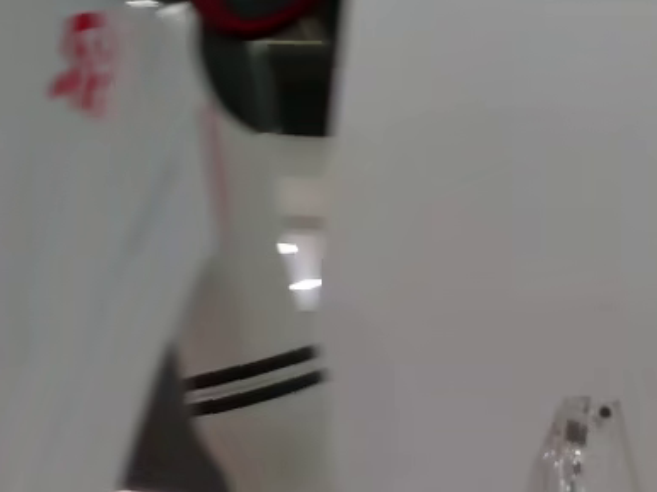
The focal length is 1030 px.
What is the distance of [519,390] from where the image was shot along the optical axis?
2.545ft

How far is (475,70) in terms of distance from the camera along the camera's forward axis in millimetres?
843

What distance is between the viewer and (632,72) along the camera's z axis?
817 millimetres

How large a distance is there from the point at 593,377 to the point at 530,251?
105 millimetres

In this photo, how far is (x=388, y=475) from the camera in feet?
2.56

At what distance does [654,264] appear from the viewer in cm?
77.9

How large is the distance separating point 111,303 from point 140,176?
0.138ft

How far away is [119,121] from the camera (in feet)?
0.99

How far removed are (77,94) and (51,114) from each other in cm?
1.4

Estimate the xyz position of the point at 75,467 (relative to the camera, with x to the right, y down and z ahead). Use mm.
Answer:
(-75, 66, 307)

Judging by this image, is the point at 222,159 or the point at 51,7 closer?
the point at 51,7

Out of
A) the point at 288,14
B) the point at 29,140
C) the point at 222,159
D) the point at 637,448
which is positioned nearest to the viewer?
the point at 29,140

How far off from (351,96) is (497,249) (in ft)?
0.59

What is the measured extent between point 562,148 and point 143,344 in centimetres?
53.7

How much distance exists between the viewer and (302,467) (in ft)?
1.64

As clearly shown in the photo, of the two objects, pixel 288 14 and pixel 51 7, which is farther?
pixel 288 14

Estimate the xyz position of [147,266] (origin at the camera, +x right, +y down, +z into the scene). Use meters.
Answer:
(-0.061, 0.007, 0.343)

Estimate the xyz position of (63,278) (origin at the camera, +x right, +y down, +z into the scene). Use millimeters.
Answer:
(-72, 9, 281)

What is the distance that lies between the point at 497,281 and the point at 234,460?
1.167ft

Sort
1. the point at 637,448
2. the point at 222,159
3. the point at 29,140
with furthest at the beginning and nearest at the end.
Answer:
the point at 637,448, the point at 222,159, the point at 29,140

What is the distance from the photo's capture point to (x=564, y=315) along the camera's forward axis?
782 millimetres

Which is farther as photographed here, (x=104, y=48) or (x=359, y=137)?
(x=359, y=137)

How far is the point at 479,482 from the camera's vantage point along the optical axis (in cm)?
76.6
